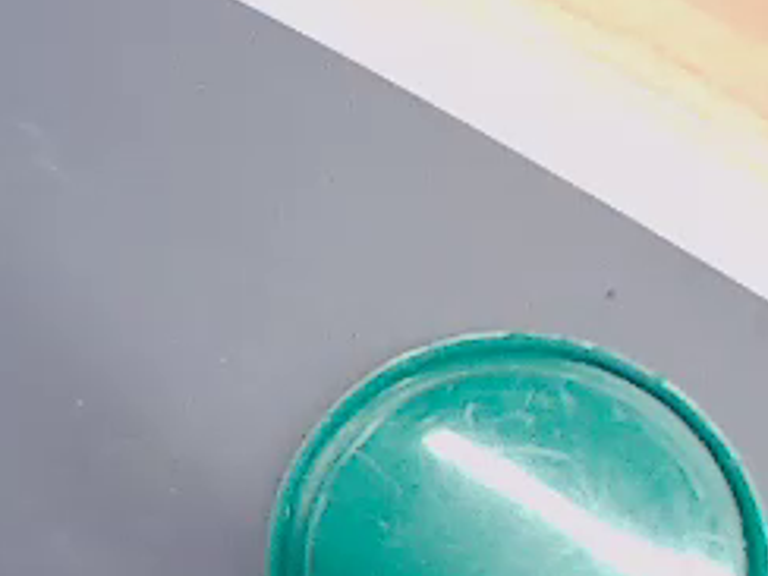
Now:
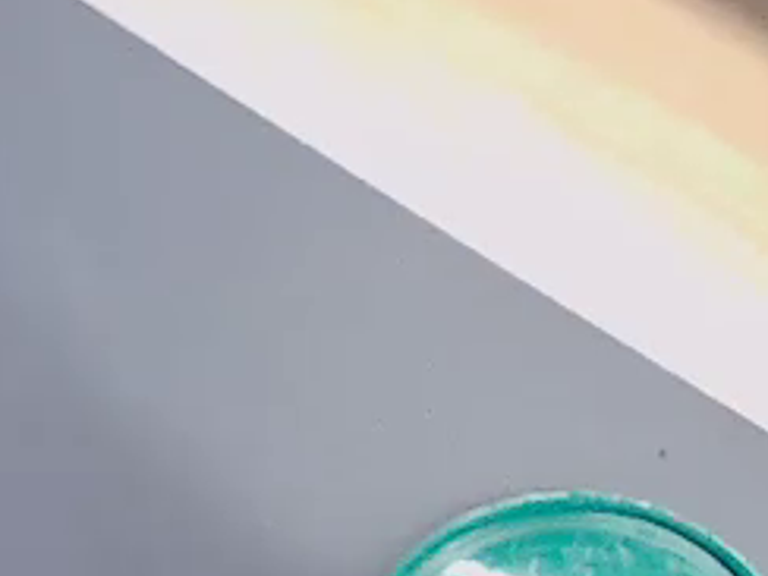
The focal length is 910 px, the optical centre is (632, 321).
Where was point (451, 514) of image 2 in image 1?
[387, 356]
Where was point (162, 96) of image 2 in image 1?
out of view
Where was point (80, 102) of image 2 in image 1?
[59, 2]
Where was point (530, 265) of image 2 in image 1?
[475, 111]
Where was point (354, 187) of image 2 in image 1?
[306, 47]
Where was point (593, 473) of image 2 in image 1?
[535, 316]
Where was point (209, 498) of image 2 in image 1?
[149, 357]
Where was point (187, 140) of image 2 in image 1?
[154, 20]
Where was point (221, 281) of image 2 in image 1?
[176, 143]
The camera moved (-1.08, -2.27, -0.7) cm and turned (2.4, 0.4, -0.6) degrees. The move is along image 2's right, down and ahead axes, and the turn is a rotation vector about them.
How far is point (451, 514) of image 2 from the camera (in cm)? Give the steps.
Match in image 1: (387, 356)
Lens distortion: too large to triangulate
Depth by eye ≈ 15.8 cm
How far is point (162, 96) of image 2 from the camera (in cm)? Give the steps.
Match in image 1: out of view, so can't triangulate
Depth by eye ≈ 16.8 cm
